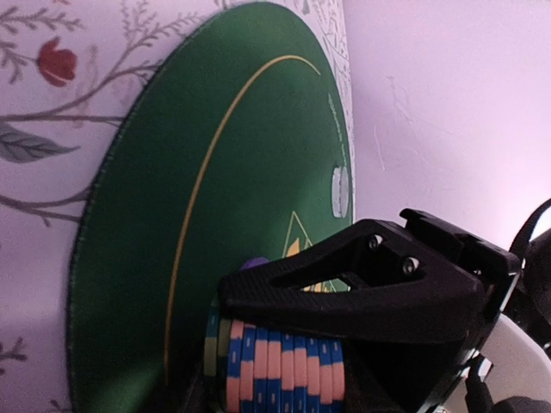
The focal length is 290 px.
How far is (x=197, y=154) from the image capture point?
0.098 m

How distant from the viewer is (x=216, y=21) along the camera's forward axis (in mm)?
102

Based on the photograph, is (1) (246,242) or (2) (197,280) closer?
(2) (197,280)

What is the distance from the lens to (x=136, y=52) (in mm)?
71

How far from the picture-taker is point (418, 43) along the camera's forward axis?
464 millimetres

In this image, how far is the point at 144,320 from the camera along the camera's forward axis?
0.247 feet

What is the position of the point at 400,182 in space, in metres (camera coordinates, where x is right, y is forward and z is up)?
(0.256, 0.550, 0.039)

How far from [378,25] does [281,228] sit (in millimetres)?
518

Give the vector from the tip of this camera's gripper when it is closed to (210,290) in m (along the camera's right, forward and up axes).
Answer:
(-0.024, 0.013, 0.018)

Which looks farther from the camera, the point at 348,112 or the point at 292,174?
the point at 348,112

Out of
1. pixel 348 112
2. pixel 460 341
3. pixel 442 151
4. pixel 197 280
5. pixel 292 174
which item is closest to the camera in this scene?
pixel 460 341

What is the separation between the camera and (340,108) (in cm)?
35.2

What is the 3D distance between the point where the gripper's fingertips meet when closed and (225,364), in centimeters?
3.0

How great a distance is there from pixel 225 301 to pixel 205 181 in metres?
0.046

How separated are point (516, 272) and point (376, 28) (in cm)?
56.1

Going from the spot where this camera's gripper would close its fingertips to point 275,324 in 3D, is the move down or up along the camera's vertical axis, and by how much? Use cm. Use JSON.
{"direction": "up", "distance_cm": 1.9}

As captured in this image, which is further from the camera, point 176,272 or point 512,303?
point 512,303

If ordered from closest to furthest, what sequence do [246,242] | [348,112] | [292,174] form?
[246,242]
[292,174]
[348,112]

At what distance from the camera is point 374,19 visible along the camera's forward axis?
48.1 centimetres

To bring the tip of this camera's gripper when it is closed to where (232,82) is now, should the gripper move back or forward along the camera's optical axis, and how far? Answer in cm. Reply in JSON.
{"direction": "forward", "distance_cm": 2.4}

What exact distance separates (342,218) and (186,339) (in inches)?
12.11

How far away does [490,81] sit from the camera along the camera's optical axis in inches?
16.83

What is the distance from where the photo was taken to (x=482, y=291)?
0.237 feet

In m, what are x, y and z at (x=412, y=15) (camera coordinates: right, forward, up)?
(0.274, 0.451, 0.368)

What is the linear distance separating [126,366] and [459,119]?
23.87 inches

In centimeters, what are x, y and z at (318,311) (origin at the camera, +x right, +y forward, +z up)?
(1.2, 7.2, -2.8)
